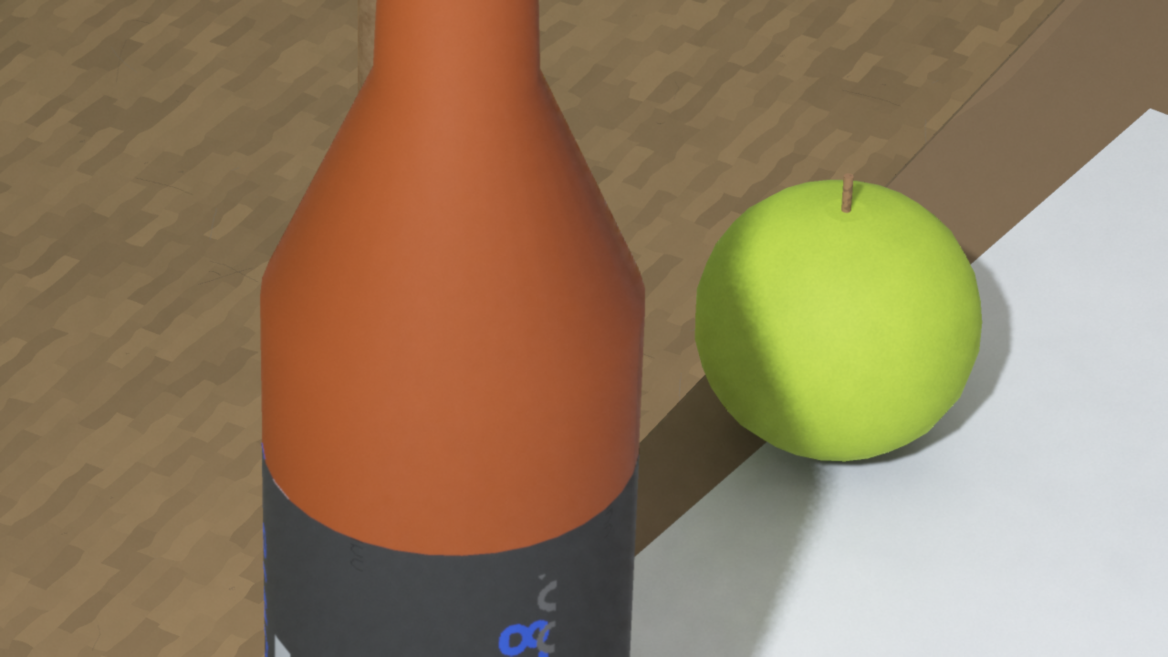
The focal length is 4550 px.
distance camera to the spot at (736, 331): 113.4 centimetres
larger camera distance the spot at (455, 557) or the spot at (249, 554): the spot at (249, 554)
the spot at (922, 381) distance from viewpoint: 113.2 centimetres
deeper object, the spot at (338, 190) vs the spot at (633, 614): the spot at (633, 614)
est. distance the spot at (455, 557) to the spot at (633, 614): 22.9 centimetres
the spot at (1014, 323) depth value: 121.8 centimetres
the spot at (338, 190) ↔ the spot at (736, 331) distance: 27.8 centimetres
